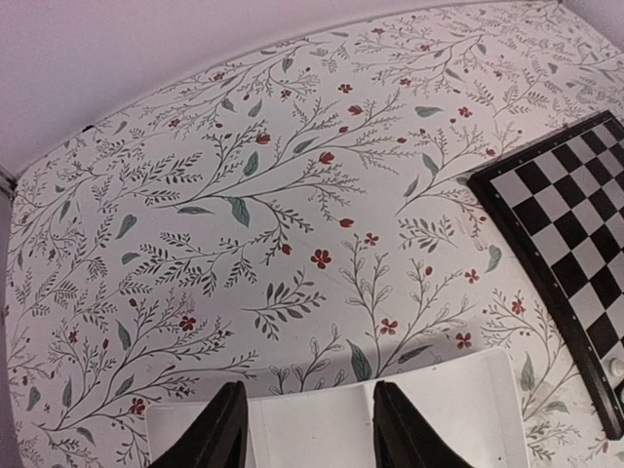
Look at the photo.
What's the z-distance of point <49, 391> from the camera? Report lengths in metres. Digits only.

0.242

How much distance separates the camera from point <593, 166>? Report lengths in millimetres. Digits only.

267

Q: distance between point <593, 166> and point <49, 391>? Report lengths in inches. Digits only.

24.6

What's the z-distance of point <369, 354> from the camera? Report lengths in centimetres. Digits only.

23.9

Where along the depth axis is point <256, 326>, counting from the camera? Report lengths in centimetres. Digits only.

25.8

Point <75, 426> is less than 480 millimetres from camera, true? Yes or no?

yes

